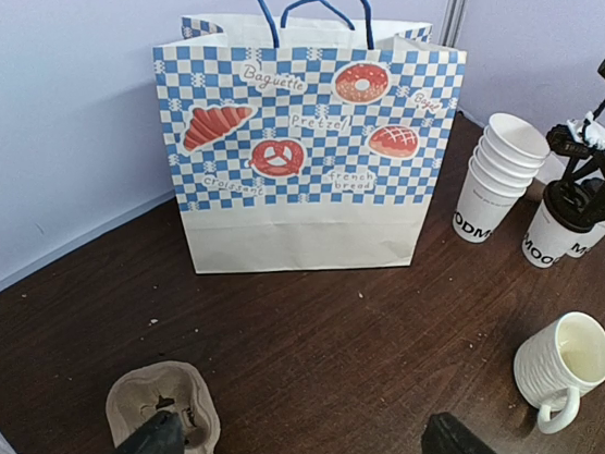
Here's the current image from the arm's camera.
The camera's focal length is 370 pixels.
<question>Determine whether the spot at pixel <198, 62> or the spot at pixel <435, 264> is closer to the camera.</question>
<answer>spot at pixel <198, 62></answer>
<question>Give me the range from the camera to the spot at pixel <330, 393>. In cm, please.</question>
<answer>35.6</answer>
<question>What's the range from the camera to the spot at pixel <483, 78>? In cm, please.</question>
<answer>73.3</answer>
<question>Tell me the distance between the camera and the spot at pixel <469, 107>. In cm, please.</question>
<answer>80.0</answer>
